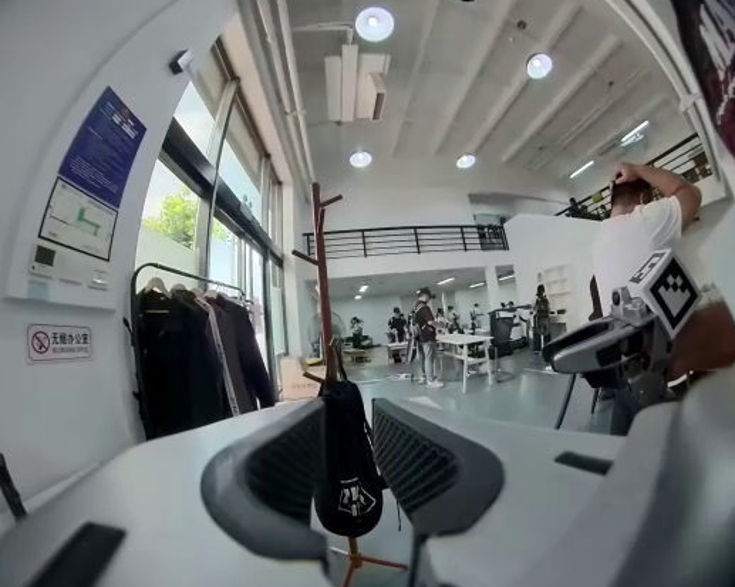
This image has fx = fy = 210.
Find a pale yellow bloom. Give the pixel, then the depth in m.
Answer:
I don't see any pale yellow bloom in this image.
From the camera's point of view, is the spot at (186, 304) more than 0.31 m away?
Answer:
yes
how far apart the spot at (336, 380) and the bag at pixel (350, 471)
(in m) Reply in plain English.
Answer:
The distance separating the spot at (336, 380) and the bag at pixel (350, 471) is roughly 0.26 m.
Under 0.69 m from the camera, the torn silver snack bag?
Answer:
I can't find the torn silver snack bag in this picture.
